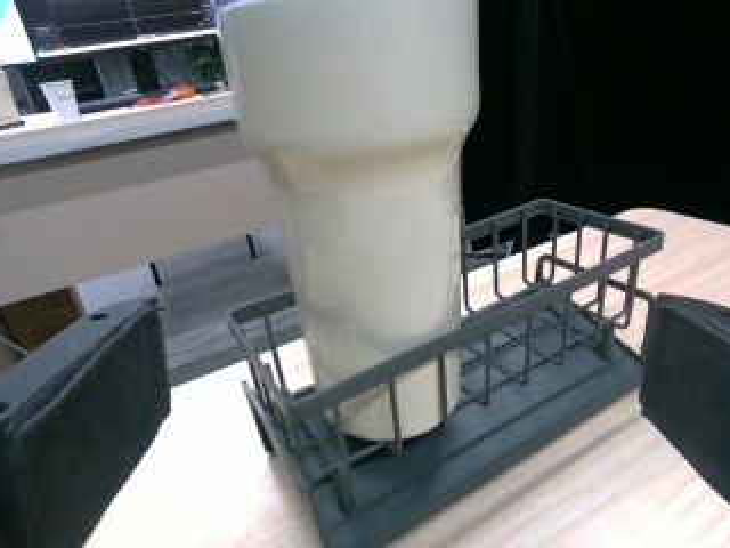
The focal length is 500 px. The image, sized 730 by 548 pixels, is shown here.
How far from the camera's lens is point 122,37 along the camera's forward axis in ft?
5.060

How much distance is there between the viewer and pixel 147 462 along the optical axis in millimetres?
307

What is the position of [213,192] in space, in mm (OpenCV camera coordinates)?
(-442, -236, 1434)

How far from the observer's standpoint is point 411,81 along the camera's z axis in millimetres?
155

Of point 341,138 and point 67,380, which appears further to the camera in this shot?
point 341,138

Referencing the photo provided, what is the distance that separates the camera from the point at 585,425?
0.290m

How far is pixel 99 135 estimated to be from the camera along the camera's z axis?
1.203m

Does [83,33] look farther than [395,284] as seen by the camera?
Yes

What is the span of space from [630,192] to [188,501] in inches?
50.11

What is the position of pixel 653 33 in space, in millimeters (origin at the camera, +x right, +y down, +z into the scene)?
(623, -520, 1060)

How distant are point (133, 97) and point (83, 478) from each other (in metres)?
1.621

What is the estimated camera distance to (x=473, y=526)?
24.1cm

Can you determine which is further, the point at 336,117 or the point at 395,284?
the point at 395,284

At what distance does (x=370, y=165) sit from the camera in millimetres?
169

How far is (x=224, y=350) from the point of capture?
1.576 metres

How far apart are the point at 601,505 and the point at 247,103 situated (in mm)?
246

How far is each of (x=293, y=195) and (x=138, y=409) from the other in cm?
12.1
